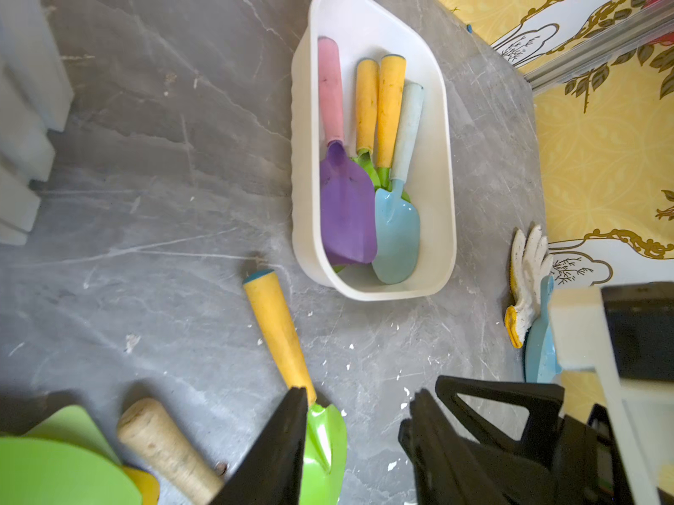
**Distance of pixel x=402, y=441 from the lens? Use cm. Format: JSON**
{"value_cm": 17.0}

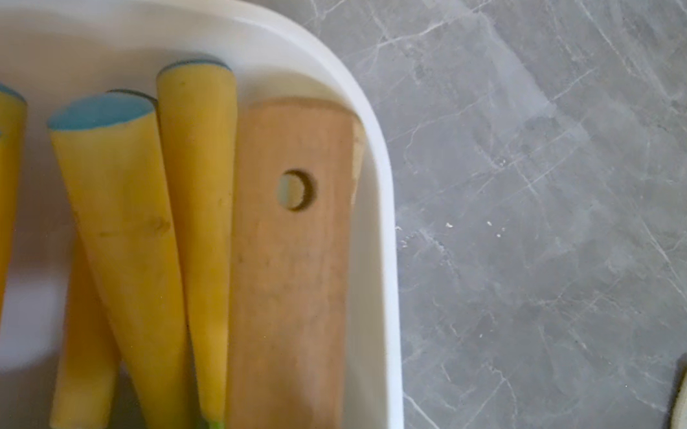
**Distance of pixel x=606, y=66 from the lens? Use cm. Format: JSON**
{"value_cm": 32.8}

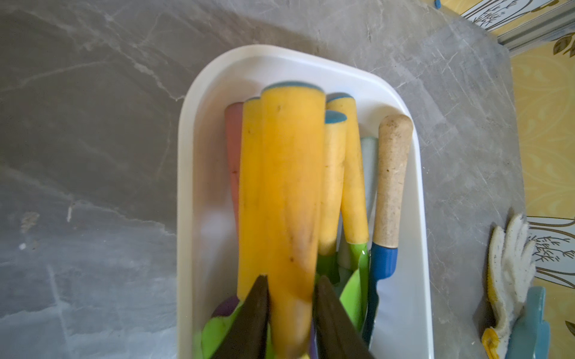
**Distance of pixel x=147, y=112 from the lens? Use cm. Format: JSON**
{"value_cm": 13.6}

